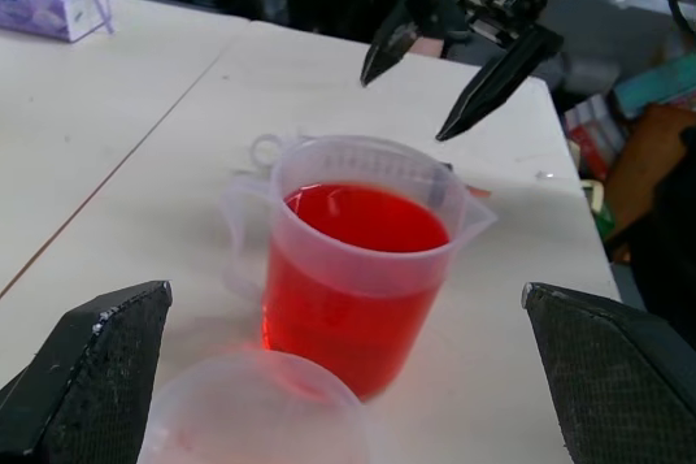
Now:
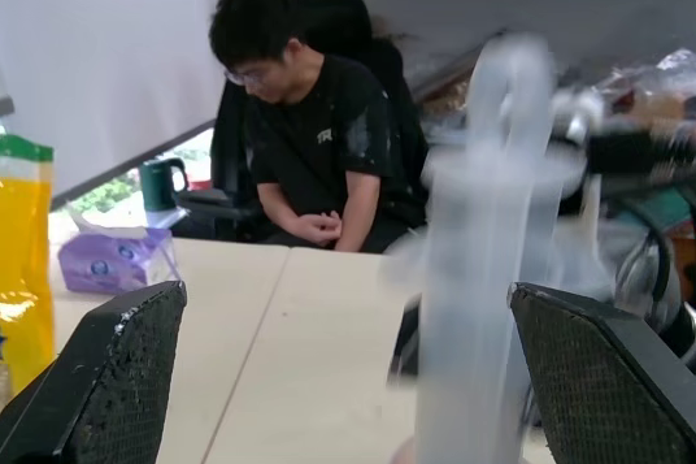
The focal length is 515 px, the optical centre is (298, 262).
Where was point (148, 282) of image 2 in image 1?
[69, 21]
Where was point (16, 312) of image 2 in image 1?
out of view
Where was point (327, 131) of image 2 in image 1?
out of view
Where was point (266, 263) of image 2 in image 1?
[219, 31]
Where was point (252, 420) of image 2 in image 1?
[162, 165]
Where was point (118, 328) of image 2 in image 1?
on the gripper
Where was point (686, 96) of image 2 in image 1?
out of view
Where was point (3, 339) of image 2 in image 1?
out of view
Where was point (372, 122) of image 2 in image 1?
out of view
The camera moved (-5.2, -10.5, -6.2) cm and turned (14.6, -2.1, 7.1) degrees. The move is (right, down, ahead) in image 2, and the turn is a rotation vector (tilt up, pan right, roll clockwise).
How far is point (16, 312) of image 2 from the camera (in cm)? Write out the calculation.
In image 1: out of view, so can't triangulate
Estimated depth ≈ 42.6 cm
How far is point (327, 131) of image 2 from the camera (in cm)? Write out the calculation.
In image 1: out of view, so can't triangulate
Estimated depth ≈ 113.3 cm
